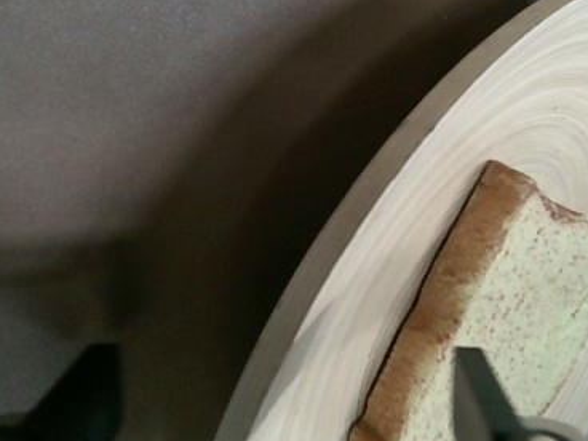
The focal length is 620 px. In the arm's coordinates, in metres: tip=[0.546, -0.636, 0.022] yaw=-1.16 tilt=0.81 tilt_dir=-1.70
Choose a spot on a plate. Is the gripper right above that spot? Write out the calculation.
Plate: pixel (336, 291)
Where the gripper would land: (285, 388)
Offset right in the picture ≈ 0.008 m
Offset up in the picture ≈ 0.035 m
Picture right, in the arm's axes = (cos(yaw), sin(yaw)) = (cos(-1.16), sin(-1.16)) = (0.399, -0.917)
Picture up, in the arm's axes = (-sin(yaw), cos(yaw)) = (0.917, 0.399)
Move = offset right × picture right + offset up × picture up = 0.008 × (0.399, -0.917) + 0.035 × (0.917, 0.399) = (0.035, 0.007) m
New position = tip + move = (0.546, -0.636) + (0.035, 0.007) = (0.581, -0.629) m
Distance to move = √(0.035² + 0.007²) = 0.036 m
Lined up (within 0.02 m)? 0.036 ≥ 0.02, so no
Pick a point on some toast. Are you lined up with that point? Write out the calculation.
Toast: pixel (512, 307)
Where the gripper would land: (285, 388)
Offset right in the picture ≈ 0.086 m
Offset up in the picture ≈ -0.013 m, ignoring height (the point only appears above the landing spot because of the viewpoint)
Picture right, in the arm's axes = (cos(yaw), sin(yaw)) = (cos(-1.16), sin(-1.16)) = (0.399, -0.917)
Picture up, in the arm's axes = (-sin(yaw), cos(yaw)) = (0.917, 0.399)
Move = offset right × picture right + offset up × picture up = 0.086 × (0.399, -0.917) + (-0.013) × (0.917, 0.399) = (0.022, -0.084) m
New position = tip + move = (0.546, -0.636) + (0.022, -0.084) = (0.568, -0.720) m
Distance to move = √(0.022² + (-0.084)²) = 0.087 m
Lined up (within 0.02 m)? 0.087 ≥ 0.02, so no
